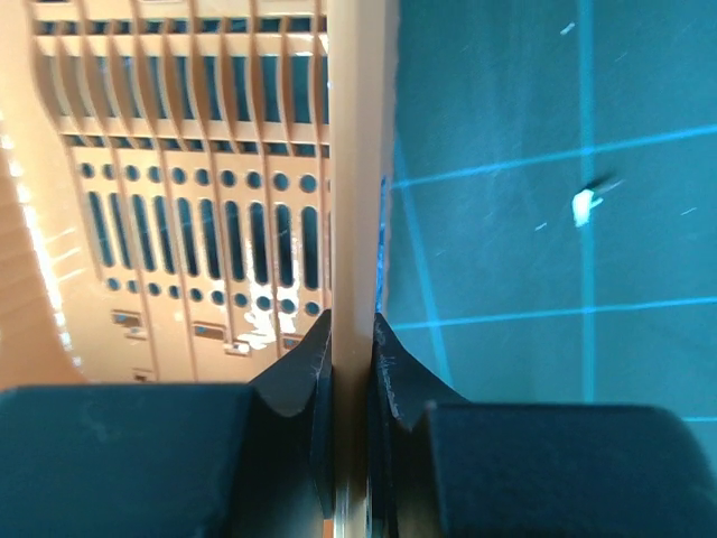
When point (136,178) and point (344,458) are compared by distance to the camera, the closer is point (344,458).
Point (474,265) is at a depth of 29.1cm.
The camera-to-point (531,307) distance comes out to 29.9cm.
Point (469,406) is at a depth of 3.4cm.
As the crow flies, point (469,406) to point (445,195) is 24.6cm.
